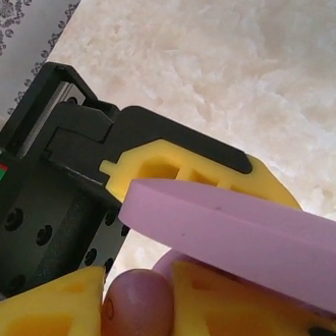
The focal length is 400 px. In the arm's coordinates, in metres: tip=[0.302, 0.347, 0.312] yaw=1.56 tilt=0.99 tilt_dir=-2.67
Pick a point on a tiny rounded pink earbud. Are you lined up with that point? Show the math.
Tiny rounded pink earbud: at (136, 311)
Where the gripper would land if it went straight down: (139, 286)
Error right in the picture ≈ 0.007 m
Error up in the picture ≈ -0.005 m
Picture right, in the arm's axes = (cos(yaw), sin(yaw)) = (cos(1.56), sin(1.56)) = (0.011, 1.000)
Picture up, in the arm's axes = (-sin(yaw), cos(yaw)) = (-1.000, 0.011)
Move = error right · picture right + error up · picture up = 0.007 · (0.011, 1.000) + (-0.005) · (-1.000, 0.011) = (0.005, 0.007) m
Target = tip + move = (0.302, 0.347) + (0.005, 0.007) = (0.307, 0.354) m
Length of the move = √(0.005² + 0.007²) = 0.009 m
Lined up (within 0.02 m)? 0.009 < 0.02, so yes
